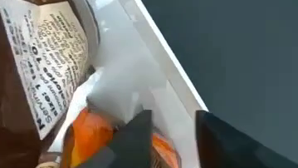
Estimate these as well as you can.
Input: Robot: what's my move to the crinkly sachets at (5, 52) in my own frame, on all axes?
[A] left 1.9 inches, up 1.5 inches, back 1.1 inches
[B] left 1.9 inches, down 1.5 inches, back 1.1 inches
[C] right 1.9 inches, down 1.5 inches, back 1.1 inches
[D] right 1.9 inches, up 1.5 inches, back 1.1 inches
Output: [A] left 1.9 inches, up 1.5 inches, back 1.1 inches
